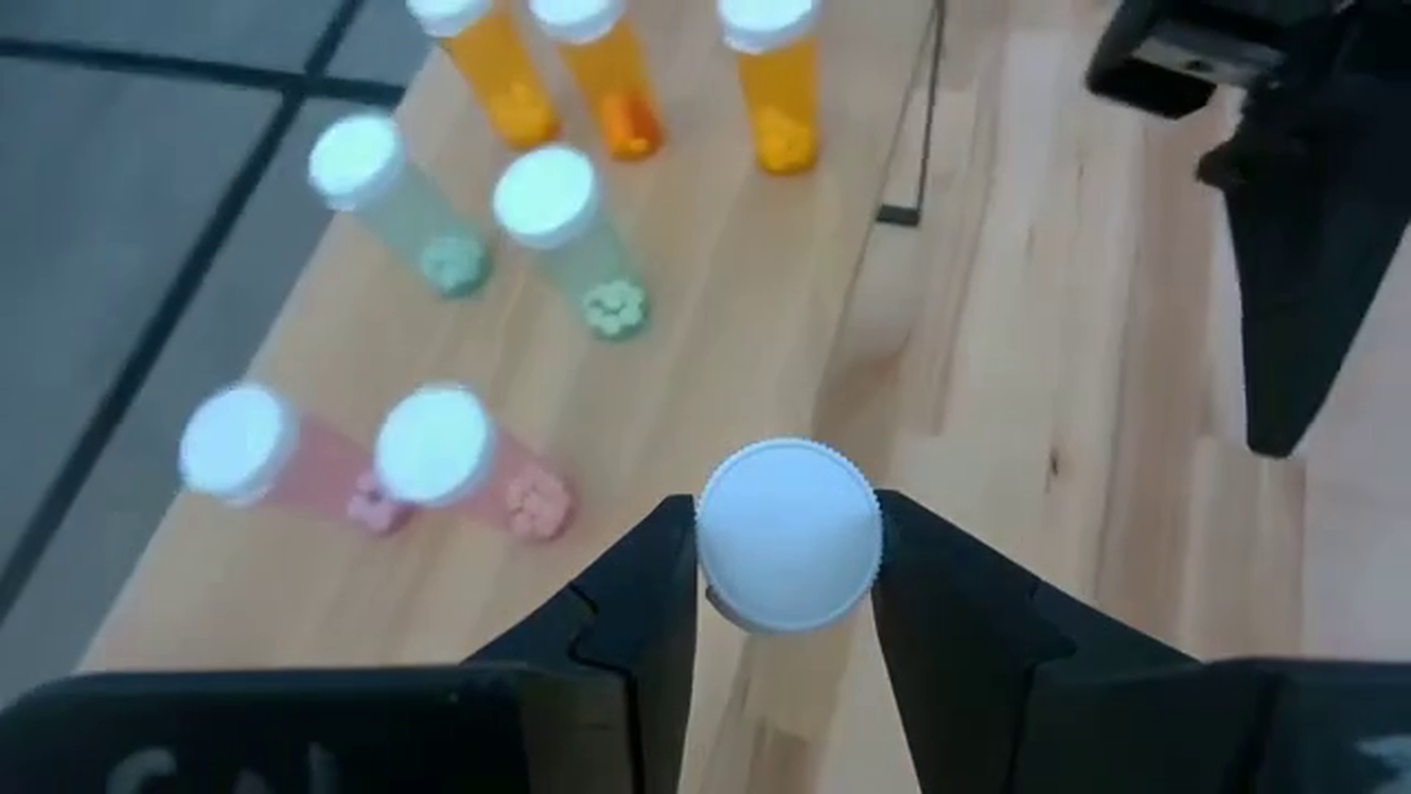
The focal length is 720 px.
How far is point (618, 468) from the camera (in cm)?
21.1
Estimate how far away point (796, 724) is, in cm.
31.1
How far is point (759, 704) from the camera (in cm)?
31.7
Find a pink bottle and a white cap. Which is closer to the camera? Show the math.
Pink bottle: pixel (267, 455), depth ≈ 16.2 cm
White cap: pixel (785, 506), depth ≈ 9.7 cm
Depths: 9.7 < 16.2
Closer: white cap
